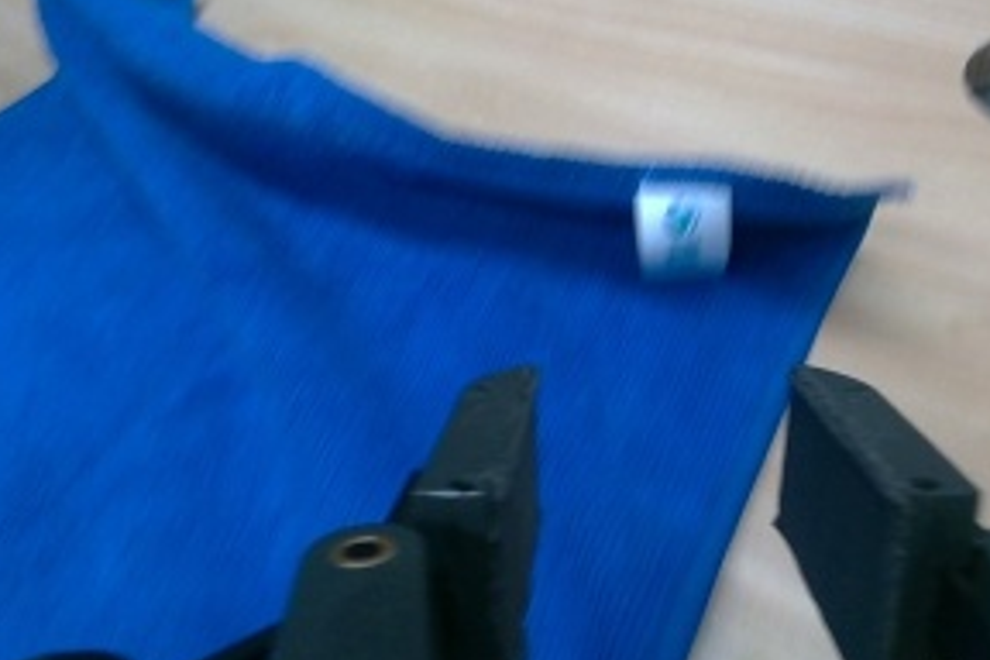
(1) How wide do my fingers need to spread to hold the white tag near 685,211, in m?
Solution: Roughly 0.022 meters
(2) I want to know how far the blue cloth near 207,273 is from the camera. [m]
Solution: Roughly 0.205 meters
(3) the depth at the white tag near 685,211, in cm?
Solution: Roughly 17.3 centimeters
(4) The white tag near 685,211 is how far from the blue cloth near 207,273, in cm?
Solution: Roughly 13.2 centimeters
